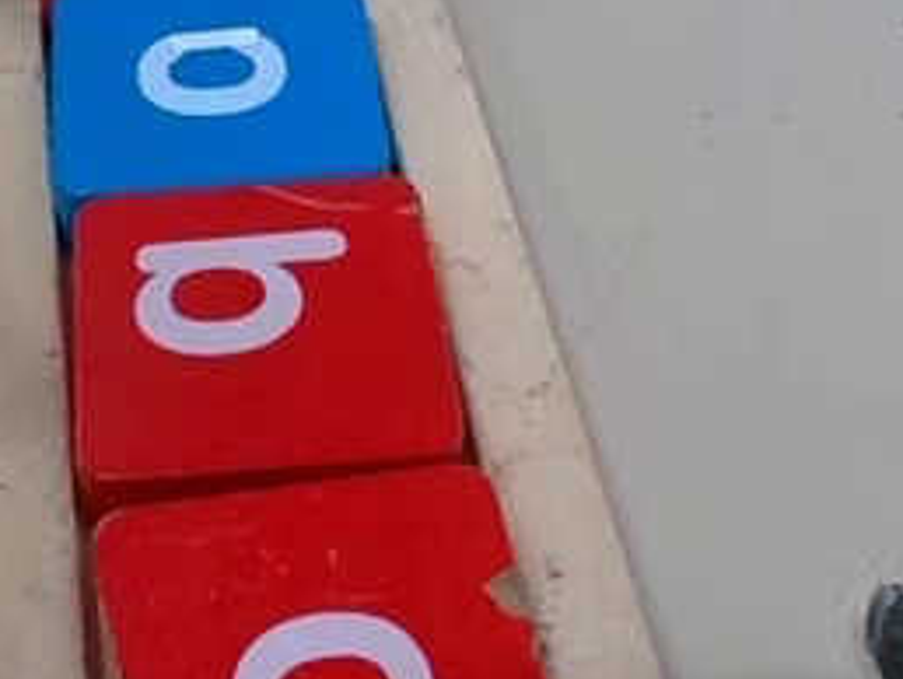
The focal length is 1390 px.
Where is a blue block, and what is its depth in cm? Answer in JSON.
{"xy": [215, 75], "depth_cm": 12.9}
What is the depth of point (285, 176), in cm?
12.0
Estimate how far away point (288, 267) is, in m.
0.11
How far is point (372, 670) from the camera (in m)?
0.09
